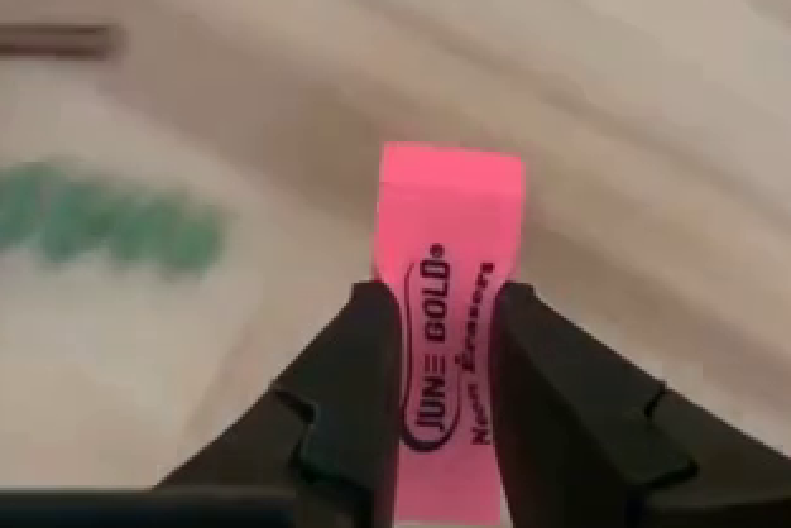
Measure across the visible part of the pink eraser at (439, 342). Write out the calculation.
Physical size ≈ 4.9 cm
Opposite edges: (427, 521), (453, 151)
Size in the image = √((453 − 427)² + (521 − 151)²) = 371 px
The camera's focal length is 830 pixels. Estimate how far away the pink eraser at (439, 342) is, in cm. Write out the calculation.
Distance = focal length × physical size / size in the image = 830 × 4.9 / 371 = 11.0 cm
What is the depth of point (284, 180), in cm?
19.4
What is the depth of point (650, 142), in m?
0.187
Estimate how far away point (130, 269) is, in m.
0.199
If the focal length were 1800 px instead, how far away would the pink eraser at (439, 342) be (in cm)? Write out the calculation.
Distance = focal length × physical size / size in the image = 1800 × 4.9 / 371 = 23.8 cm
